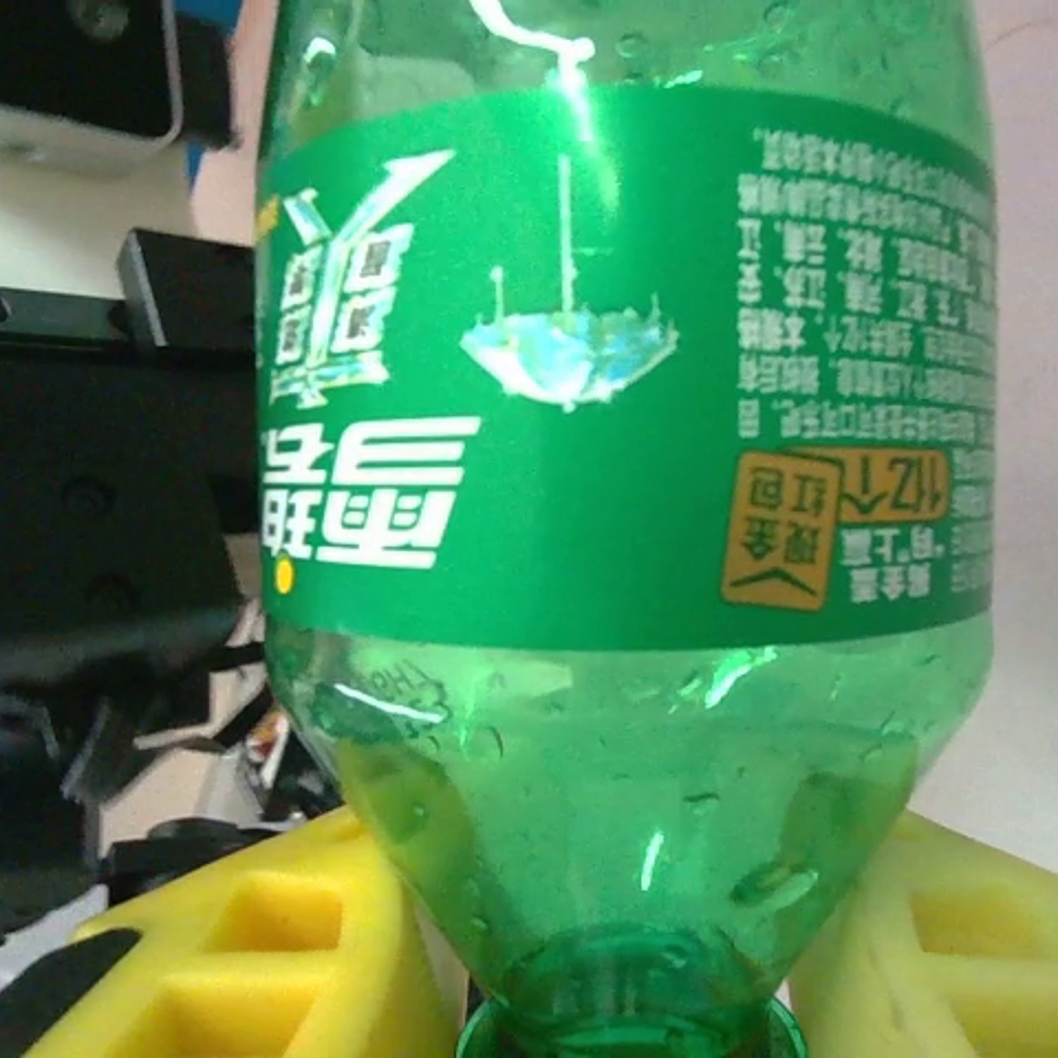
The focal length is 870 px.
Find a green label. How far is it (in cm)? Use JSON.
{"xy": [624, 373], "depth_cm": 5.2}
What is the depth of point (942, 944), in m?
0.071
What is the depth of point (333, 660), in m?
0.061
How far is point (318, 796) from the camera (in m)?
0.548
